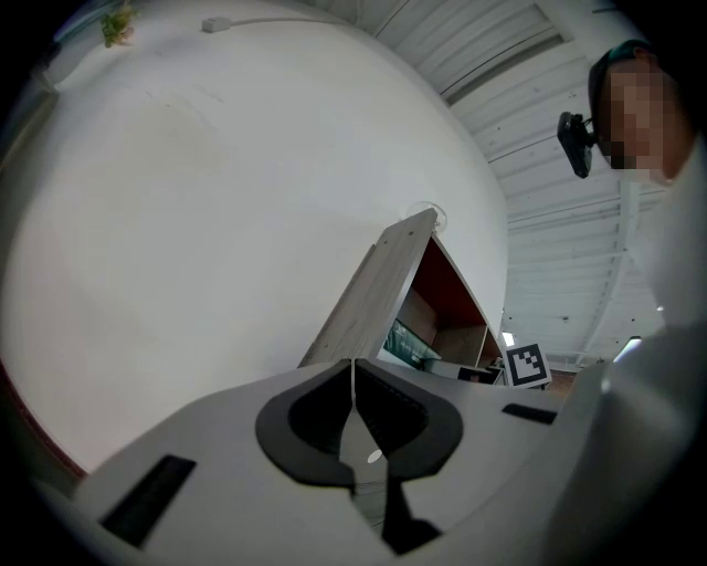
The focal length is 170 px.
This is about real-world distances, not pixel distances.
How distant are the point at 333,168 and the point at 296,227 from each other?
161 mm

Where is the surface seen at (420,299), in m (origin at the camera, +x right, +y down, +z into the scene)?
(0.169, 0.046, 0.405)

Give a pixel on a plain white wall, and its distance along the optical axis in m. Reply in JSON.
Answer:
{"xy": [221, 221], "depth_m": 0.213}

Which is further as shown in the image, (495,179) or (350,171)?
(495,179)

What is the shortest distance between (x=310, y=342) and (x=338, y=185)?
0.312 metres

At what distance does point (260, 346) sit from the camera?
232 millimetres

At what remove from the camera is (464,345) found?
35.6 centimetres

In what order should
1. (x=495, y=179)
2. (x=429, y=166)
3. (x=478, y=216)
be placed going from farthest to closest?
(x=495, y=179) → (x=478, y=216) → (x=429, y=166)

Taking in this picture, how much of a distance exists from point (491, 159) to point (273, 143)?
6.041 ft

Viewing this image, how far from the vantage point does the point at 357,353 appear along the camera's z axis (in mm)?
176

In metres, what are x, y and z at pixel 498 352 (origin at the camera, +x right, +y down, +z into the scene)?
(0.485, 0.238, 0.428)

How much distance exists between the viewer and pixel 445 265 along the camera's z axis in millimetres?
268

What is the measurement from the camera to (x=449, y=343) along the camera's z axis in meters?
0.392

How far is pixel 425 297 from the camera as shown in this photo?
0.398 meters

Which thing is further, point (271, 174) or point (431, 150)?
point (431, 150)

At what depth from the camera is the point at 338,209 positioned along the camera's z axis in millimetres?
315

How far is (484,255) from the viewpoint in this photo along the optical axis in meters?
0.686

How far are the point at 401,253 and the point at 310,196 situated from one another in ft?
0.649
